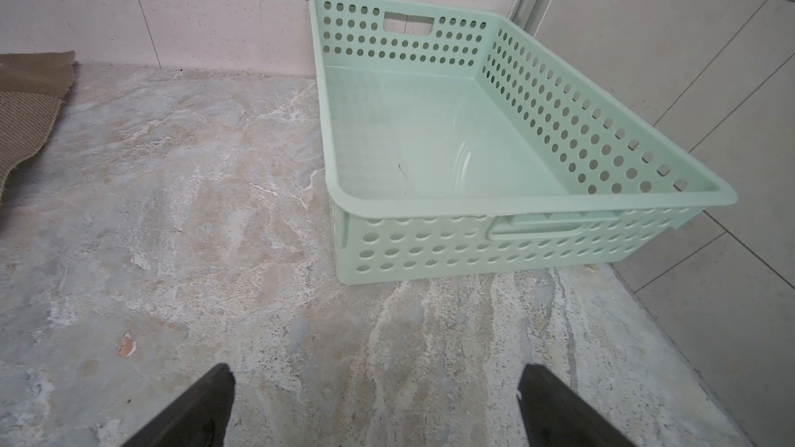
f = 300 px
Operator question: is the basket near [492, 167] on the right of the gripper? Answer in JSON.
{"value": true}
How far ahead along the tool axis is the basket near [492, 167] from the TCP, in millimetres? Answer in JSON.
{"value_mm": 219}
